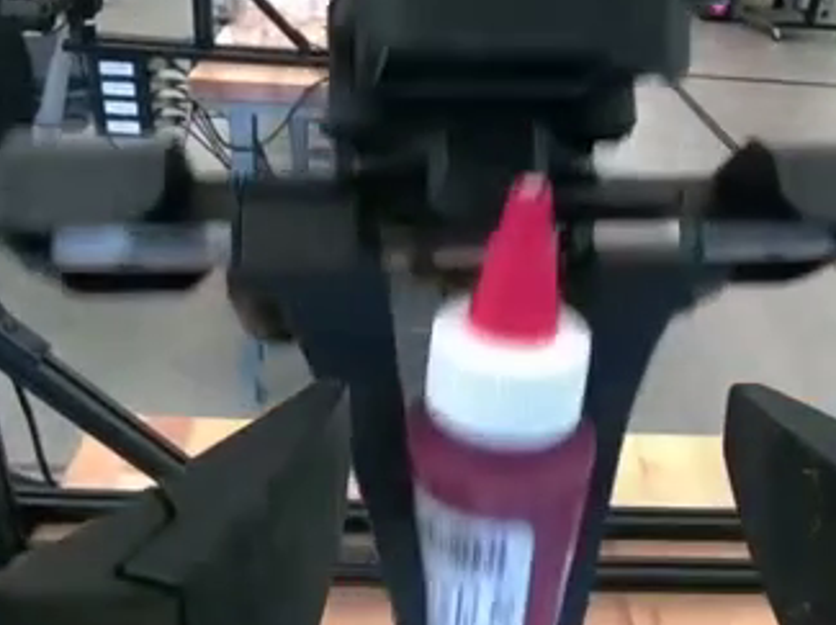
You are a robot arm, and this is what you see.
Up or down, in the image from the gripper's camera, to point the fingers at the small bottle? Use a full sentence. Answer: In my own camera frame, to point at the small bottle I have to go down.
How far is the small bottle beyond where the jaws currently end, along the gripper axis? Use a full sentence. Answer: To be level with the small bottle, the gripper must still advance 1.9 cm.
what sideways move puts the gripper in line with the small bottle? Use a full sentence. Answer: Relative to the jaws, the side-to-side position of the small bottle is 0.8 cm to the left.
